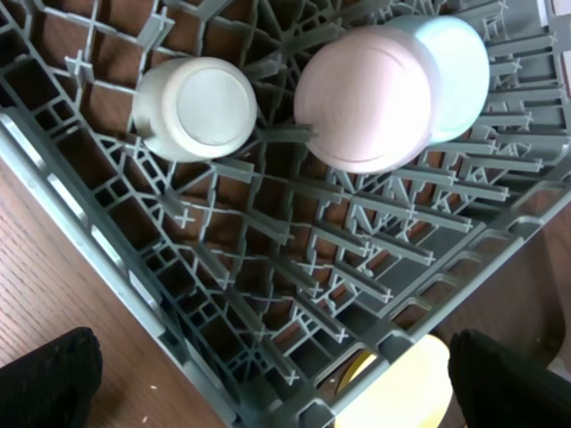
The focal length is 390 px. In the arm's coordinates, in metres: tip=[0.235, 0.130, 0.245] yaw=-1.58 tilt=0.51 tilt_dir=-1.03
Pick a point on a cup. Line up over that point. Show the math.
Cup: at (193, 107)
Going straight down, the gripper lands at: (140, 202)
Gap right in the image: about 0.021 m
Gap up in the image: about 0.069 m
Image right, in the arm's axes = (cos(yaw), sin(yaw)) = (cos(-1.58), sin(-1.58)) = (-0.009, -1.000)
Image up, in the arm's axes = (-sin(yaw), cos(yaw)) = (1.000, -0.009)
Move = gap right * image right + gap up * image up = 0.021 * (-0.009, -1.000) + 0.069 * (1.000, -0.009) = (0.069, -0.022) m
Target = tip + move = (0.235, 0.130) + (0.069, -0.022) = (0.304, 0.108) m
Distance to move = sqrt(0.069^2 + (-0.022)^2) = 0.072 m
Lined up already (within 0.02 m)? 0.072 >= 0.02, so no
